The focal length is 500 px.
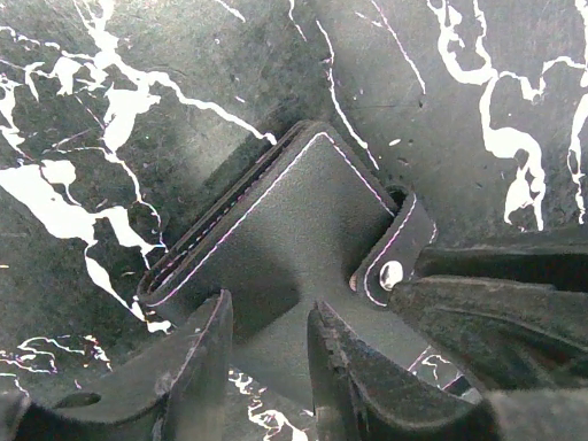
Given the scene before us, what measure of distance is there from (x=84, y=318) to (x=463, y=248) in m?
0.113

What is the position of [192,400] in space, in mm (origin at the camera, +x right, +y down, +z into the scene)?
(-18, 32, 85)

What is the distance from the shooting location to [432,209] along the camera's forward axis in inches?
7.63

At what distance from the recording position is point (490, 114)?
189 mm

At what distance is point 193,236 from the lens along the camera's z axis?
147mm

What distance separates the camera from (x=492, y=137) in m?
0.193

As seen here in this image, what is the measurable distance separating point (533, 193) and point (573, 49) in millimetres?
57

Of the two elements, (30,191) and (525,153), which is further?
(525,153)

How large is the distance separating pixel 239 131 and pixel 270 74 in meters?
0.019

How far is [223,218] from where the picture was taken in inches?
5.55

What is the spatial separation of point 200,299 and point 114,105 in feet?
0.194

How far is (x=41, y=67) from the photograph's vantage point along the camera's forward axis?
0.120m

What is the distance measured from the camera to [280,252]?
15.1 centimetres

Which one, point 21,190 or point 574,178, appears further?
point 574,178

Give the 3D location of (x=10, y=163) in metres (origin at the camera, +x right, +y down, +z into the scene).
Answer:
(-0.072, -0.015, 0.124)

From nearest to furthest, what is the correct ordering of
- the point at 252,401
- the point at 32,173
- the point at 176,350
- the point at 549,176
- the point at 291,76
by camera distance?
the point at 176,350 < the point at 32,173 < the point at 291,76 < the point at 252,401 < the point at 549,176

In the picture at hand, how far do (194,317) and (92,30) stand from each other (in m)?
0.075

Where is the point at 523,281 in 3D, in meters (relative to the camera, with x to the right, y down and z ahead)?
(0.058, 0.016, 0.126)

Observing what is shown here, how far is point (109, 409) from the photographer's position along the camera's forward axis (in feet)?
0.215

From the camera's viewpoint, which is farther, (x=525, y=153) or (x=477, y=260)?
(x=525, y=153)

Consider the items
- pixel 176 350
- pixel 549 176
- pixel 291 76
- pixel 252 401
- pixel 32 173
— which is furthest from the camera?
pixel 549 176

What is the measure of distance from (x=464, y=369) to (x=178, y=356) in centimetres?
7.4

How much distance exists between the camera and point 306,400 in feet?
0.614
